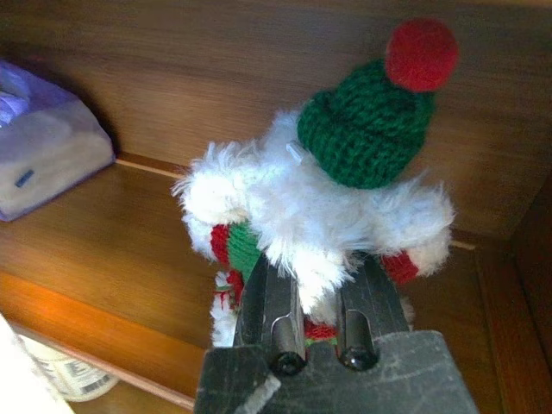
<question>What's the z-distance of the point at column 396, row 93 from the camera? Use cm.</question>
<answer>8.3</answer>
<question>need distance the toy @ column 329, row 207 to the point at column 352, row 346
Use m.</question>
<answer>0.033</answer>
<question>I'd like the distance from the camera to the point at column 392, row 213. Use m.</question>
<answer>0.085</answer>
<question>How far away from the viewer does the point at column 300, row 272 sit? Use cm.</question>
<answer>8.0</answer>
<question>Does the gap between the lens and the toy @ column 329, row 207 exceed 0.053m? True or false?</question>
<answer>true</answer>
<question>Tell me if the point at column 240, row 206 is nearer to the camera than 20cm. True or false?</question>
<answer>true</answer>
